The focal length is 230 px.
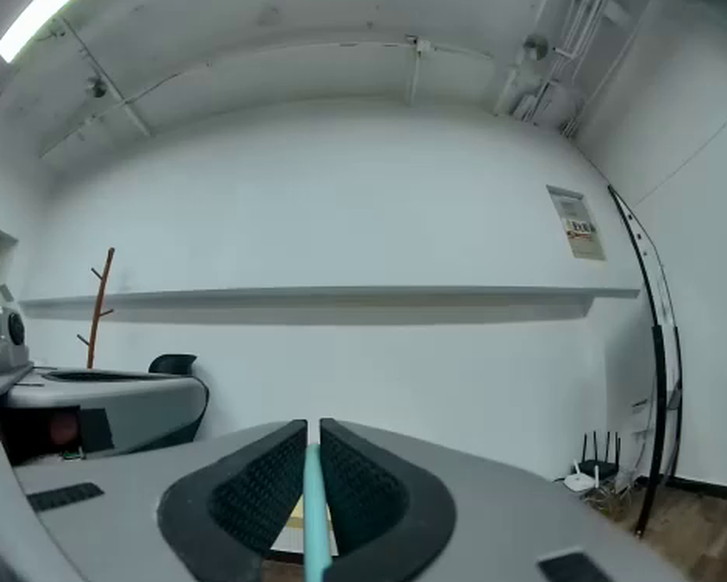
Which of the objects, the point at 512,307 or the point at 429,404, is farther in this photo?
the point at 512,307

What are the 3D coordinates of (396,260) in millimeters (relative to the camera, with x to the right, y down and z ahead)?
(164, -147, 1156)

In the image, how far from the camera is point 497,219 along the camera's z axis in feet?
4.283

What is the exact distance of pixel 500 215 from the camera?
4.318ft

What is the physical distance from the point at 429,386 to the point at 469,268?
620 mm

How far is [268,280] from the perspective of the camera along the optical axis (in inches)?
41.83

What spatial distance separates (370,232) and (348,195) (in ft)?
0.884

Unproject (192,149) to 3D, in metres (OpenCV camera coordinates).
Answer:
(-1.268, -1.148, 1.357)

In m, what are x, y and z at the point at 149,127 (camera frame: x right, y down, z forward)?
(-1.954, -1.661, 1.402)

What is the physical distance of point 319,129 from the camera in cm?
145.3

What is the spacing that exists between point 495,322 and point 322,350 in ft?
3.178

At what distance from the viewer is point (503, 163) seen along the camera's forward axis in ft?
4.869

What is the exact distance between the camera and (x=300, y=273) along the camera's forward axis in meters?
1.091

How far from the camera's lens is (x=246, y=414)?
0.985m

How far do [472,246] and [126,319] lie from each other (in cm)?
218.7

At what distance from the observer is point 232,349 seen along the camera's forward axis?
1083mm

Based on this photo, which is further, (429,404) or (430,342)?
(430,342)

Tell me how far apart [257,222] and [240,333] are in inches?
24.59

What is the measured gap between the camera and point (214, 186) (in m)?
1.236

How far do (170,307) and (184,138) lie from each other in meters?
1.475
